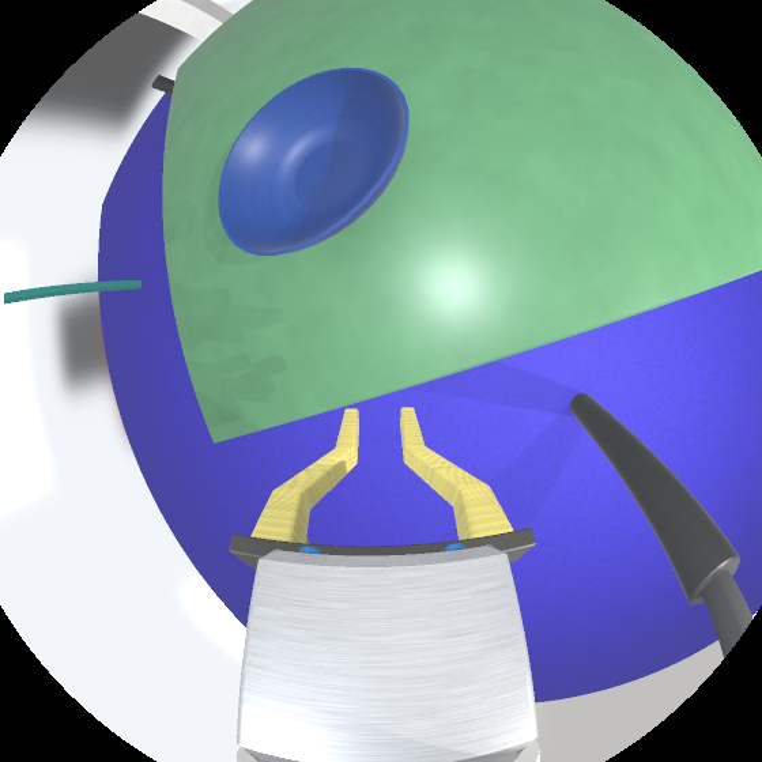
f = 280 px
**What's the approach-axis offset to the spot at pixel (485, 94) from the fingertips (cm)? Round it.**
14 cm.

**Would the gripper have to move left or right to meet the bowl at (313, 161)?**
Left.

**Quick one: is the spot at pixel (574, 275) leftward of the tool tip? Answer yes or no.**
No.

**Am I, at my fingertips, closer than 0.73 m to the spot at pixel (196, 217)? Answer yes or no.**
Yes.

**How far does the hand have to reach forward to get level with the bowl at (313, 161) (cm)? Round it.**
17 cm.

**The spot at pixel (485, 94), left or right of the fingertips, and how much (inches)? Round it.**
Right: 3 in.

